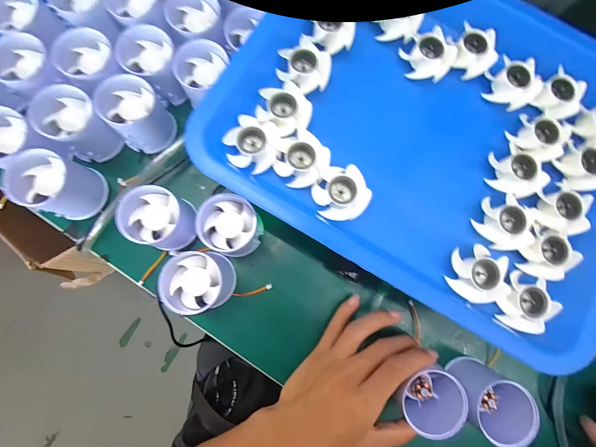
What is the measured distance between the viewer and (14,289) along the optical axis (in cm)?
121.7

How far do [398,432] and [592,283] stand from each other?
189mm

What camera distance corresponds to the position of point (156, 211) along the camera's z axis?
240mm

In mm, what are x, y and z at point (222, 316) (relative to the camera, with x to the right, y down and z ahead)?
(-79, 98, 277)

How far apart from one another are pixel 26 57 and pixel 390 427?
48.7 centimetres

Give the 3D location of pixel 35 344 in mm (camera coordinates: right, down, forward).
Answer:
(-1306, 603, 1310)

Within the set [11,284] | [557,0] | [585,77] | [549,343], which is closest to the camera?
[549,343]

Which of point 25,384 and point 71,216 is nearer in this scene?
point 71,216

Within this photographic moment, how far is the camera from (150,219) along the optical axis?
0.240 m

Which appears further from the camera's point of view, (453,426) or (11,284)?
(11,284)

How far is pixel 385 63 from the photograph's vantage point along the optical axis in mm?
241

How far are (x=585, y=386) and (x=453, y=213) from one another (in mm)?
252

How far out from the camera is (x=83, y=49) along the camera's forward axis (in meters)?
0.257

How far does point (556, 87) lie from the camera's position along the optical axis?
0.227 metres

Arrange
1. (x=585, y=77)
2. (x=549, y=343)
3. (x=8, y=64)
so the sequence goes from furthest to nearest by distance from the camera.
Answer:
(x=8, y=64), (x=585, y=77), (x=549, y=343)

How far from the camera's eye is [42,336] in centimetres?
129.9

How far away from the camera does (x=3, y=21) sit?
0.847 ft

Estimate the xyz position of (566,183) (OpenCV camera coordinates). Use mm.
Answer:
(225, -34, 220)

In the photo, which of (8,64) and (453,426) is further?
(8,64)

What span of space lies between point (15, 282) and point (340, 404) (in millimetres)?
1705

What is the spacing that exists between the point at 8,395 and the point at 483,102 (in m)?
2.034

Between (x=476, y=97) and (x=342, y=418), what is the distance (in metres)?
0.295

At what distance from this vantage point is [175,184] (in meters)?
0.284
